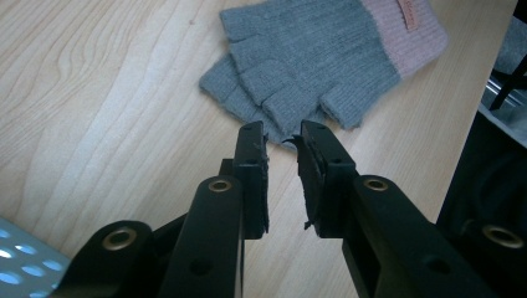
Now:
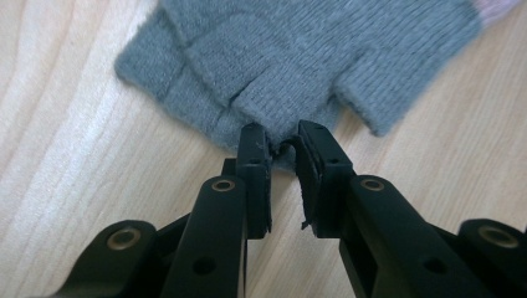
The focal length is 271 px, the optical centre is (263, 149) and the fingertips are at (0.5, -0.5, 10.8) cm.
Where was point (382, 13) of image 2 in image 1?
[345, 65]
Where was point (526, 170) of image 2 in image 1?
[439, 169]
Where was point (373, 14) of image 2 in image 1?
[340, 65]
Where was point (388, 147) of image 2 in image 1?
[353, 143]
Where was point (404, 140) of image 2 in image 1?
[362, 142]
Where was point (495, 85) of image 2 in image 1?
[417, 116]
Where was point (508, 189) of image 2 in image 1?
[429, 179]
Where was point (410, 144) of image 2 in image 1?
[366, 145]
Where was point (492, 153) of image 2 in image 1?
[418, 156]
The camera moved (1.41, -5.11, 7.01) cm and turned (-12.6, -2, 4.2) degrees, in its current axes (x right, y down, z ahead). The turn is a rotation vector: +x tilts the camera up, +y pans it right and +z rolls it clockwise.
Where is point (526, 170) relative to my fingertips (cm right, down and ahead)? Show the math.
In image 1: (439, 169)
Lens distortion: small
Without the rotation = (439, 169) rotated by (12.6, 2, -4.2) degrees = (454, 95)
Parallax in y = 95 - 170 = -75 px
Pixels from centre = 95 - 149 = -54 px
Depth = (focal length * move down - pixels from centre * move ahead) / parallax = (271 * (-5.11) - (-54) * 7.01) / (-75) = (-1384.81 - (-378.54)) / (-75) = -1006.27 / (-75) = 13.4 cm
Right of the camera = (x - centre x) * depth / focal length = (526 - 263) * 13.4 / 271 = 13.0 cm
Down from the camera = (y - centre y) * depth / focal length = (170 - 149) * 13.4 / 271 = 1.0 cm
Offset = (right, down, depth) - fingertips = (13.0, 1.0, 13.4) - (0.5, -0.5, 10.8) = (12.5, 1.5, 2.6) cm
Between the fingers? no
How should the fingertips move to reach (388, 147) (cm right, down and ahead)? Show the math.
In image 1: (353, 143)
Lens distortion: small
Without the rotation = (353, 143) rotated by (12.6, 2, -4.2) degrees = (364, 74)
Parallax in y = 74 - 147 = -73 px
Pixels from centre = 74 - 149 = -75 px
Depth = (focal length * move down - pixels from centre * move ahead) / parallax = (271 * (-5.11) - (-75) * 7.01) / (-73) = (-1384.81 - (-525.75)) / (-73) = -859.06 / (-73) = 11.8 cm
Right of the camera = (x - centre x) * depth / focal length = (388 - 263) * 11.8 / 271 = 5.4 cm
Down from the camera = (y - centre y) * depth / focal length = (147 - 149) * 11.8 / 271 = -0.1 cm
Offset = (right, down, depth) - fingertips = (5.4, -0.1, 11.8) - (0.5, -0.5, 10.8) = (4.9, 0.4, 1.0) cm
Between the fingers? maybe
